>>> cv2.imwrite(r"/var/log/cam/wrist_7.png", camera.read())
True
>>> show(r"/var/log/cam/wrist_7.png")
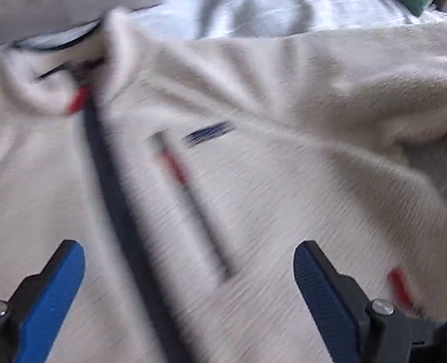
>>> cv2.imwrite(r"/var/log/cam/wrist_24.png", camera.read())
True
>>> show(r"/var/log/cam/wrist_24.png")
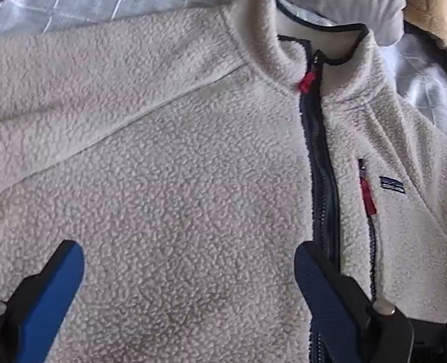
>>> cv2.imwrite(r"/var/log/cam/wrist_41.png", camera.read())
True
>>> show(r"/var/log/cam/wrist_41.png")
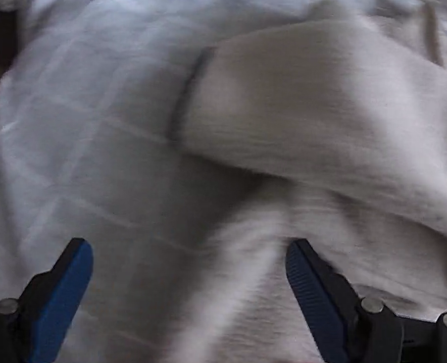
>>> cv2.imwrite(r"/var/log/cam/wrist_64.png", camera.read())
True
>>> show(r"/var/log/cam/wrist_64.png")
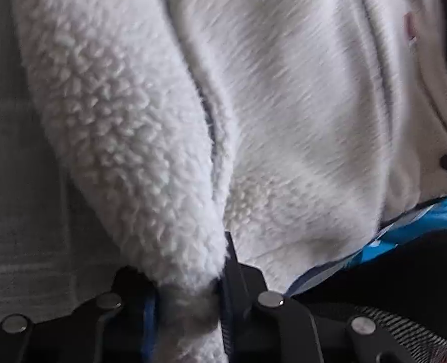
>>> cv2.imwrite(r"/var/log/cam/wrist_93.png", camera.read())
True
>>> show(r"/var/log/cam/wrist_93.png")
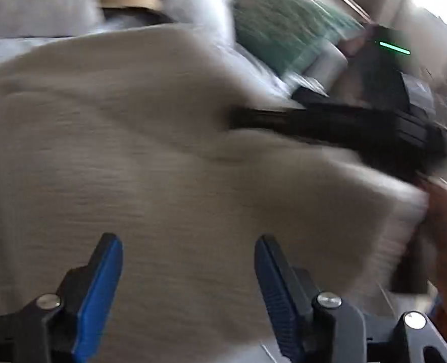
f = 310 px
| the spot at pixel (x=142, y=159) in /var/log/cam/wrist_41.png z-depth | 21.7cm |
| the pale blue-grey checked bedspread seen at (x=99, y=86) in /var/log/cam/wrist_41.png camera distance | 23.2cm |
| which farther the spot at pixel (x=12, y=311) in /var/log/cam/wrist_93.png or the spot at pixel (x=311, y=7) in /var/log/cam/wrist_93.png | The spot at pixel (x=311, y=7) in /var/log/cam/wrist_93.png |
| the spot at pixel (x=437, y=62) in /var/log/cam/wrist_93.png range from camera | 146.6cm |
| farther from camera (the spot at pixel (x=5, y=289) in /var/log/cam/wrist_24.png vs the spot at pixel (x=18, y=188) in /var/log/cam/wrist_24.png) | The spot at pixel (x=18, y=188) in /var/log/cam/wrist_24.png |
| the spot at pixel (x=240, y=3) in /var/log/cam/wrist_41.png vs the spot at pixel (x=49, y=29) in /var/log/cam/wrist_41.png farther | The spot at pixel (x=240, y=3) in /var/log/cam/wrist_41.png |
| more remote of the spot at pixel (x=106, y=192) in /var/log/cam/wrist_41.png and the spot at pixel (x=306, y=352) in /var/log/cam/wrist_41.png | The spot at pixel (x=106, y=192) in /var/log/cam/wrist_41.png |
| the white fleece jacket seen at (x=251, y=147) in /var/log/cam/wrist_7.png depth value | 28.8cm |
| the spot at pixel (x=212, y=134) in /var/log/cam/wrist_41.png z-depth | 20.1cm |
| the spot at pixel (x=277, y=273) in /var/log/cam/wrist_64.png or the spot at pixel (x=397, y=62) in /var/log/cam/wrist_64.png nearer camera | The spot at pixel (x=277, y=273) in /var/log/cam/wrist_64.png |
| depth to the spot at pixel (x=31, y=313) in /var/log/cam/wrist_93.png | 6.3cm |
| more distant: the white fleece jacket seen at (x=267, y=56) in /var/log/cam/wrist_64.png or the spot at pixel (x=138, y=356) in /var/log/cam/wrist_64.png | The white fleece jacket seen at (x=267, y=56) in /var/log/cam/wrist_64.png |
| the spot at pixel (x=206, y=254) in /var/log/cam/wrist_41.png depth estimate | 18.5cm |
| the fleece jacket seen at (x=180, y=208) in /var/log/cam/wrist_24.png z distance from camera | 21.5cm |
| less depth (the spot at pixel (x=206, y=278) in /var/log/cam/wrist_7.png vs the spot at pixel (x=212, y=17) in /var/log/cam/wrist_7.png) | The spot at pixel (x=206, y=278) in /var/log/cam/wrist_7.png |
